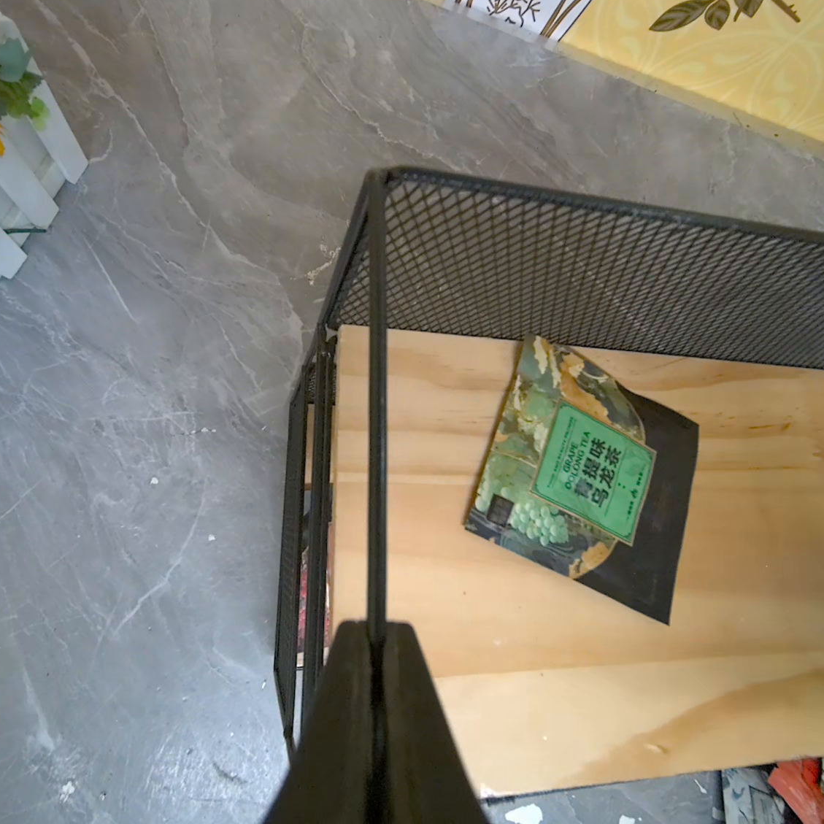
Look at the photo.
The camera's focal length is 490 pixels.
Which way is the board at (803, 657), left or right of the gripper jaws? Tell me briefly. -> Right!
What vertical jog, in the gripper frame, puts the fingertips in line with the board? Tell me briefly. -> Around 9.5 centimeters down, I think.
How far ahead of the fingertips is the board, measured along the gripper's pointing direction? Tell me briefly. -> Looks like 6.4 centimeters.
